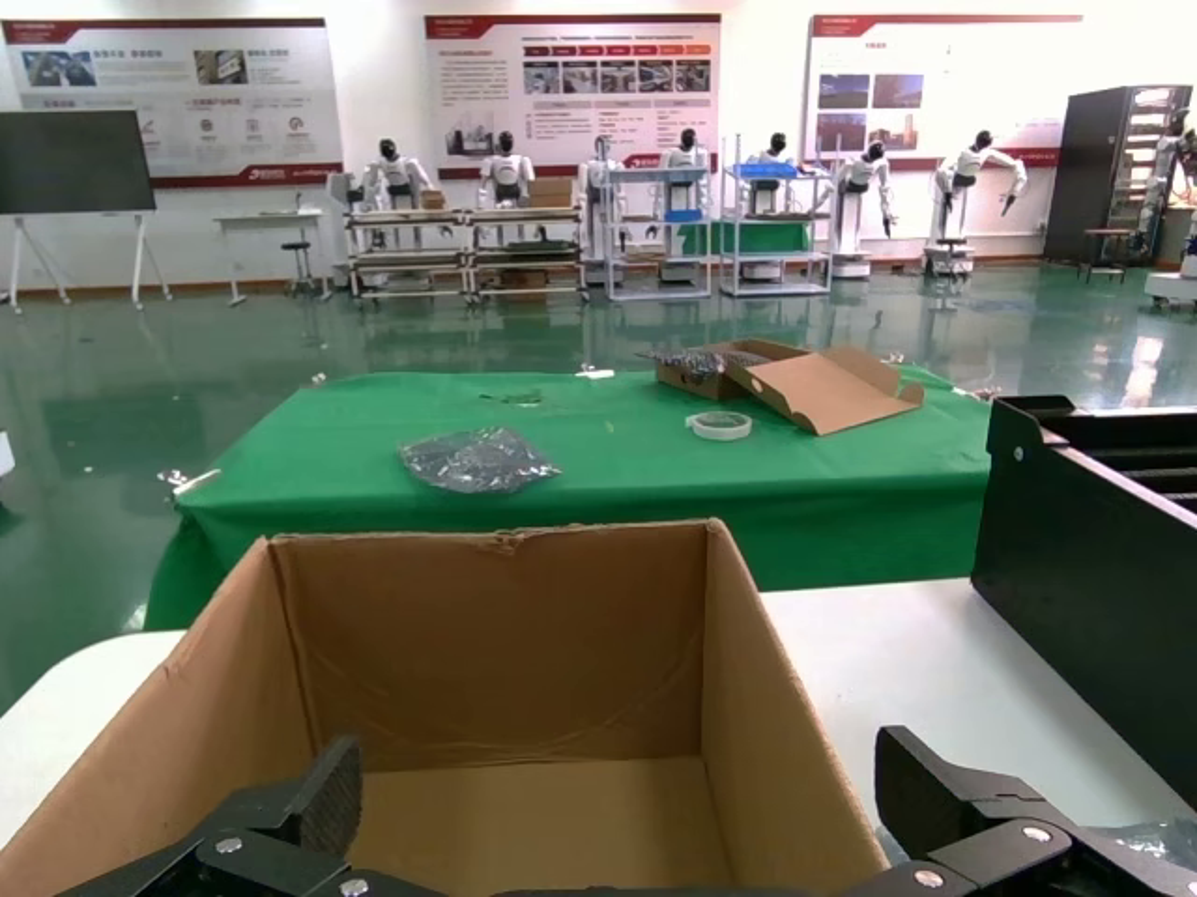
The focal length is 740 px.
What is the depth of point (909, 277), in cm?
711.8
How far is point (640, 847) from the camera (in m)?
0.379
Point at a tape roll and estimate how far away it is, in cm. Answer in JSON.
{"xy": [719, 425], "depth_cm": 108.4}
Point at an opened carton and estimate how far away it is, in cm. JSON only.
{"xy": [805, 384], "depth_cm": 115.7}
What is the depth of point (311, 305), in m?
6.576
